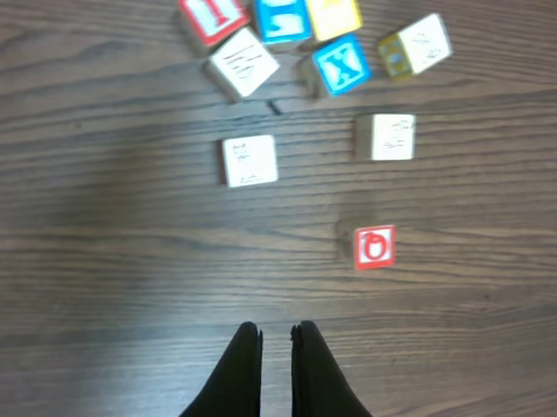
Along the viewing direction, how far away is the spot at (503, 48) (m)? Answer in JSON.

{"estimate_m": 0.298}

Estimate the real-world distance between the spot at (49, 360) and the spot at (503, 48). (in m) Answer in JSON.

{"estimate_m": 0.409}

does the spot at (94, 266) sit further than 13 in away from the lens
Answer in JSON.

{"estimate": false}

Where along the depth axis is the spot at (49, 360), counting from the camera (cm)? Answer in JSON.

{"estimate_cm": 25.3}

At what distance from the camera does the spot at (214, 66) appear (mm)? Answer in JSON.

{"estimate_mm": 226}

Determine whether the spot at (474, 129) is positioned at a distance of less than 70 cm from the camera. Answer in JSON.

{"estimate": true}

